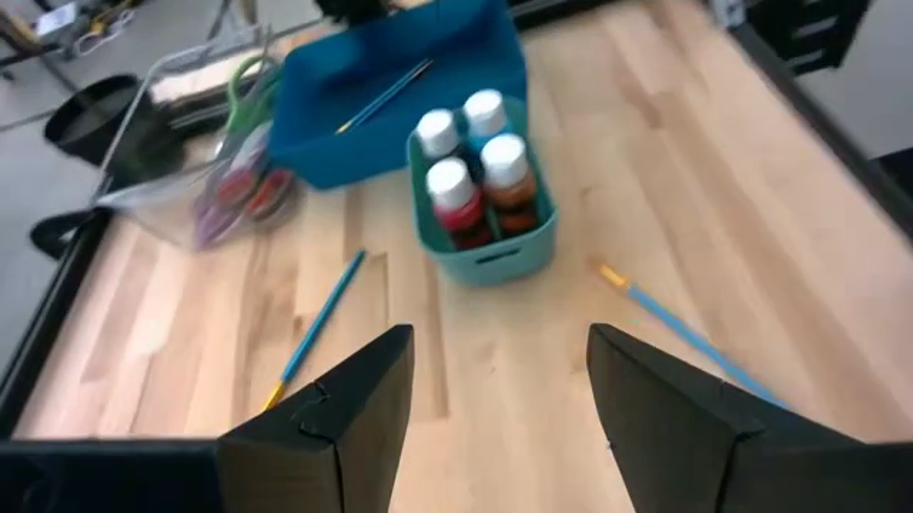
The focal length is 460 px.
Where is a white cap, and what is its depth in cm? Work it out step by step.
Pixel: (482, 107)
Edge pixels: (465, 116), (503, 109)
Apparent size = sqrt((503 - 465)**2 + (116 - 109)**2) = 39 px
Physical size ~ 2.7 cm
Distance from the camera = focal length * physical size / apparent size = 460 * 2.7 / 39 = 31.8 cm
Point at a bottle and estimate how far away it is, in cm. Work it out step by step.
Pixel: (454, 193)
Edge pixels: (433, 211), (481, 196)
Apparent size = sqrt((481 - 433)**2 + (211 - 196)**2) = 50 px
Physical size ~ 3.4 cm
Distance from the camera = focal length * physical size / apparent size = 460 * 3.4 / 50 = 31.3 cm
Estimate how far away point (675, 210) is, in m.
0.358
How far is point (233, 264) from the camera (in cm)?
45.7
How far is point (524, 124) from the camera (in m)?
0.400
